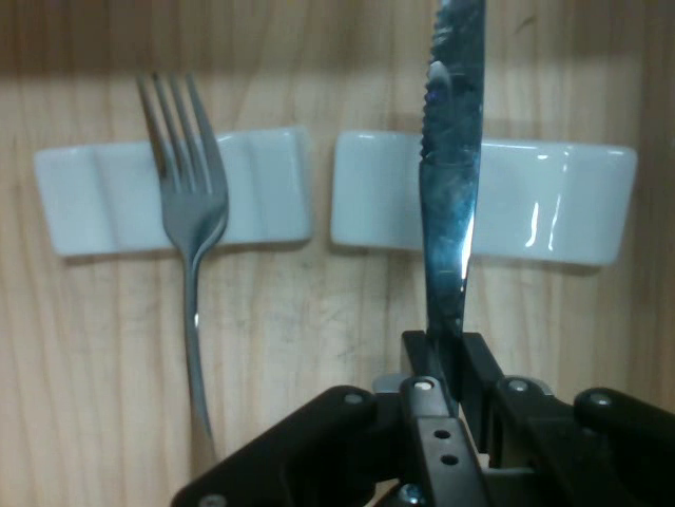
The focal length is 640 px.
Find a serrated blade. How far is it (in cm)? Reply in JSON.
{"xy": [454, 108], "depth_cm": 16.6}
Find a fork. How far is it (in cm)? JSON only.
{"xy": [193, 184], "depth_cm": 25.6}
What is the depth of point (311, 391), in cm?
27.4
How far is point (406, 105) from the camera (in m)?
0.255
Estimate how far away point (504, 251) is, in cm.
24.9
